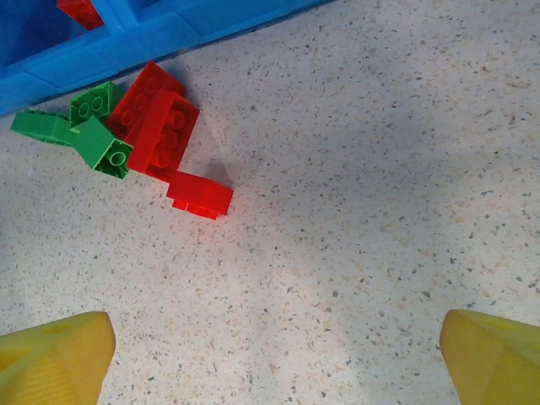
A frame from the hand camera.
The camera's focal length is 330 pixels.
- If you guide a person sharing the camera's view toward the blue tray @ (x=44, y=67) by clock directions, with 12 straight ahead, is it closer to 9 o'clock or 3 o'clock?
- 9 o'clock
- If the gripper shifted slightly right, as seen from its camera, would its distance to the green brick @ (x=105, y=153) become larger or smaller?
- Larger
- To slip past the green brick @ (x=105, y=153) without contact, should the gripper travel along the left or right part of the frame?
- Right
